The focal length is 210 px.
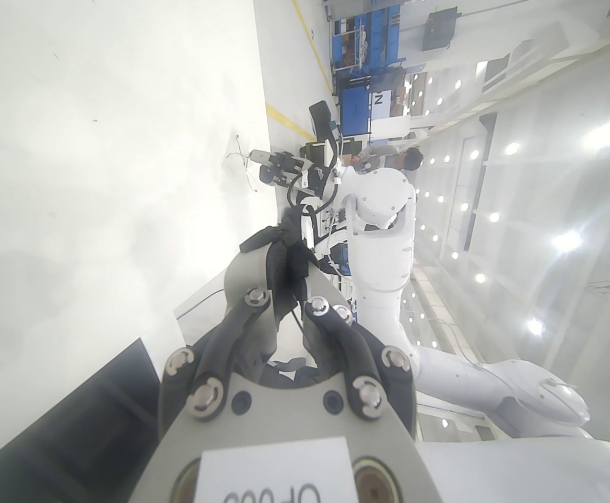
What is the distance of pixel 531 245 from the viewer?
4156mm

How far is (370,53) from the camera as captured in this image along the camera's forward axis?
443.9cm

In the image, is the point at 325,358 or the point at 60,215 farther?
the point at 60,215

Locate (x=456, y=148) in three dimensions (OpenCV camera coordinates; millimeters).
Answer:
(3886, -2652, 5741)

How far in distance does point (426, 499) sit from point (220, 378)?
0.181 ft

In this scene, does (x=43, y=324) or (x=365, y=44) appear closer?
(x=43, y=324)

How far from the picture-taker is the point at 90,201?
196 millimetres

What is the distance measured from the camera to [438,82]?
17.688ft

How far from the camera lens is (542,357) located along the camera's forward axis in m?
3.944

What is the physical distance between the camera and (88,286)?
197 millimetres

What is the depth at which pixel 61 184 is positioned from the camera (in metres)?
0.175

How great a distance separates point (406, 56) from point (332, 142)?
5991 mm

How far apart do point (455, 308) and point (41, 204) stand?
6.711 metres

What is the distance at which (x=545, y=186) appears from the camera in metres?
4.004

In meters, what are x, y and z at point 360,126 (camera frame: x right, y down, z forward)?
(1.337, -3.070, 5.327)

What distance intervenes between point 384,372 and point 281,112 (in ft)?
8.821
